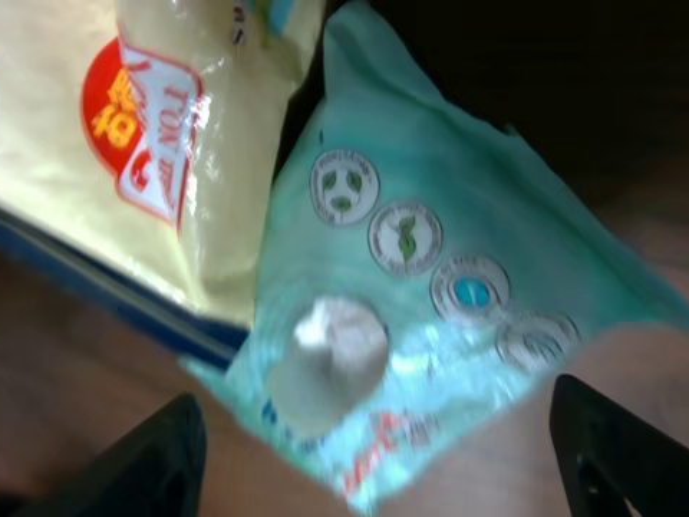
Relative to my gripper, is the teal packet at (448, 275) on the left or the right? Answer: Right
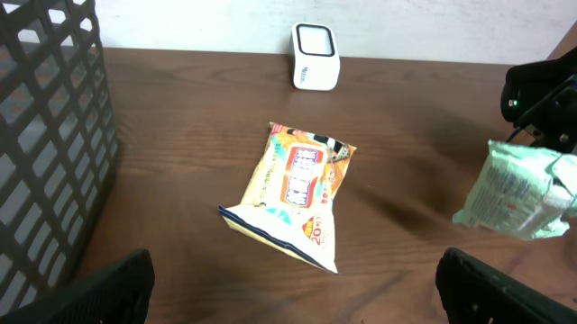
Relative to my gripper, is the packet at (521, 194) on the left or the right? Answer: Right
